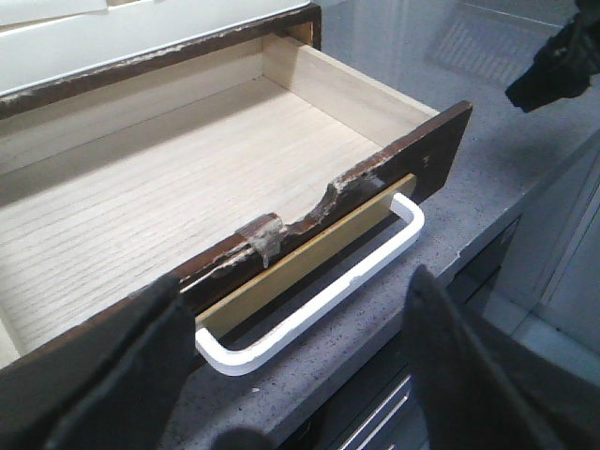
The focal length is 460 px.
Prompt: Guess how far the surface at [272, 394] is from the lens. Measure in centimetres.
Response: Looks like 35.1 cm.

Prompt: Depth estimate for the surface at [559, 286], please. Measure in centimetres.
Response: Depth: 123.5 cm.

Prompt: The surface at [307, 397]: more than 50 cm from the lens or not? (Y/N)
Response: N

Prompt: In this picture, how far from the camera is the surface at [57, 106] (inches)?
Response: It's 13.9 in away.

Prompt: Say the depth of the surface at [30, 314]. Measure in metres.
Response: Its depth is about 0.270 m.

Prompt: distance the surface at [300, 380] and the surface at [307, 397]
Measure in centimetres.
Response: 1.4 cm or so.

